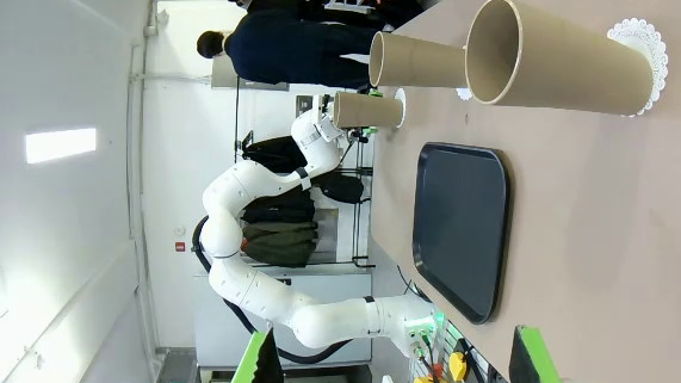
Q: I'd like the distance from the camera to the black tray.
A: 70.3 centimeters
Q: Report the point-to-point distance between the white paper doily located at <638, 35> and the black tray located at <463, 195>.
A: 41.2 centimeters
